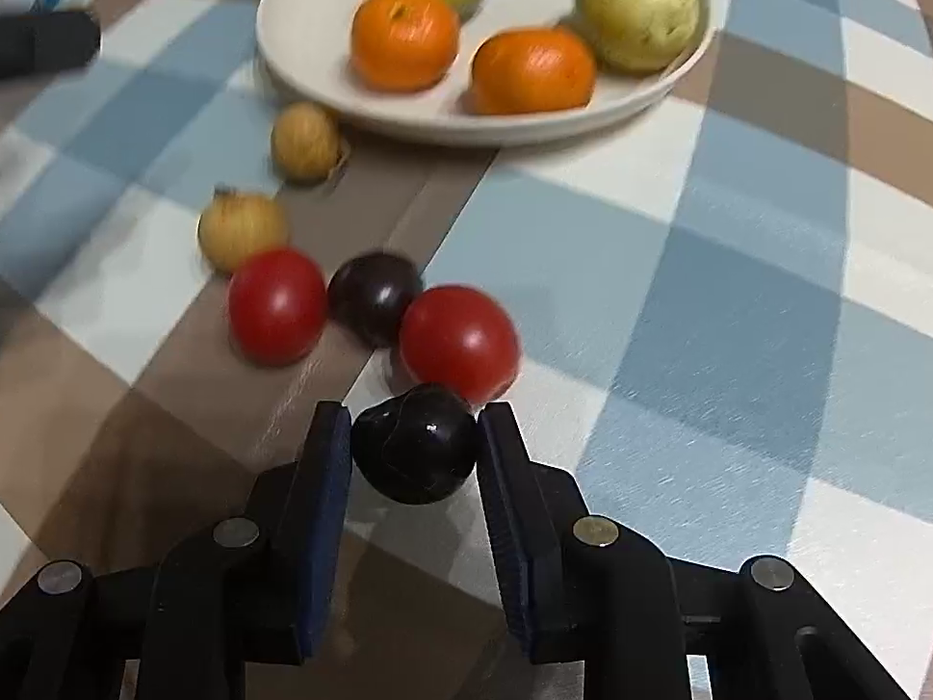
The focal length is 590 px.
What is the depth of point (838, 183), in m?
0.18
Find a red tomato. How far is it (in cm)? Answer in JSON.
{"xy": [460, 340], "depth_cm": 13.7}
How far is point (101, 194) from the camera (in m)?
0.23
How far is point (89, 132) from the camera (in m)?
0.25
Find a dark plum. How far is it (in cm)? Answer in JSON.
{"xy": [417, 446], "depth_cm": 11.4}
